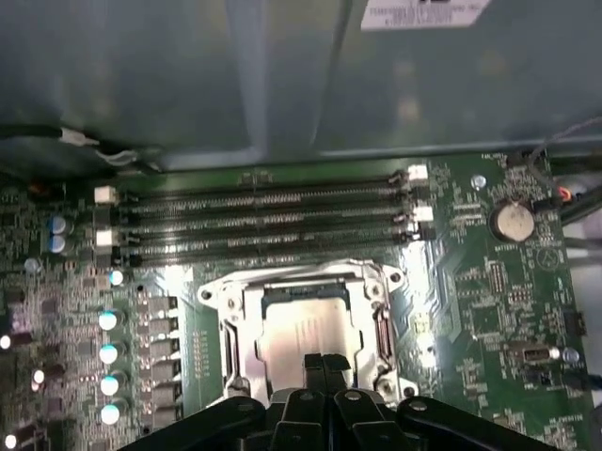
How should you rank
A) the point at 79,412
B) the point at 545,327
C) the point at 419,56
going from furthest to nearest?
the point at 545,327, the point at 79,412, the point at 419,56

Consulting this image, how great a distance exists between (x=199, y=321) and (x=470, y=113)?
154 millimetres

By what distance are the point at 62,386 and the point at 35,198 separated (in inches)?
3.60

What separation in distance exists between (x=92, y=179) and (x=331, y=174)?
0.121 m

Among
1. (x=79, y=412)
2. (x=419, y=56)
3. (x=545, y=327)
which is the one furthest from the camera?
(x=545, y=327)

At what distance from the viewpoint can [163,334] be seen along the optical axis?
0.177 metres

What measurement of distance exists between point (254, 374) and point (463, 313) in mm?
109

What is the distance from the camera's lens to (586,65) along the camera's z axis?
0.409 ft

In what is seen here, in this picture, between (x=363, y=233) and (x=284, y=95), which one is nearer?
(x=284, y=95)

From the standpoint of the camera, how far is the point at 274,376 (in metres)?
0.172

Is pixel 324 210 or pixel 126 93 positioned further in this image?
pixel 324 210

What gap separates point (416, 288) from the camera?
7.46 inches

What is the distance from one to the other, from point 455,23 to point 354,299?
4.79 inches

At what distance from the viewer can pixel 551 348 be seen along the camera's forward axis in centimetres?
17.6

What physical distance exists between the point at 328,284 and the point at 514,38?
0.121 m

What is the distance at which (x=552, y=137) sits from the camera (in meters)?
0.192

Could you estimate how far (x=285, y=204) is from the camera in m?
0.189

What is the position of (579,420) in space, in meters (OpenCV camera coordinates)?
(0.142, 0.096, 0.186)

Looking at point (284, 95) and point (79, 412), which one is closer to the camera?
point (284, 95)

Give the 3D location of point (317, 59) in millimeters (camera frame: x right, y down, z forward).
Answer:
(5, -49, 107)

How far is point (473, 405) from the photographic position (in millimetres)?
184

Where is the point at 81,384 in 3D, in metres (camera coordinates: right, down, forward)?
(-0.102, 0.073, 0.173)

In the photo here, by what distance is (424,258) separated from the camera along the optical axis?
19.2 cm
